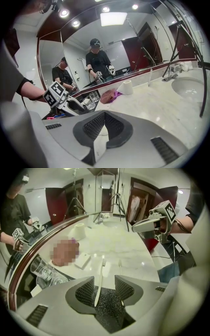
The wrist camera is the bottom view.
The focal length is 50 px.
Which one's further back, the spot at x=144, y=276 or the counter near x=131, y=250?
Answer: The counter near x=131, y=250.
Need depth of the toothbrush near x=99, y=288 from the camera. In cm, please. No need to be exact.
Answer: ~15 cm.
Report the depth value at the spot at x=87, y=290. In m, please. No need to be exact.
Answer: ~0.08 m.
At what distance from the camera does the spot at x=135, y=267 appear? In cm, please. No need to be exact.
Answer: ~21 cm.
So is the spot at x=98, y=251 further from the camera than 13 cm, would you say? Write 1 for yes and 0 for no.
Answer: 1
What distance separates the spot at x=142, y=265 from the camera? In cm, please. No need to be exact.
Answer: ~22 cm.
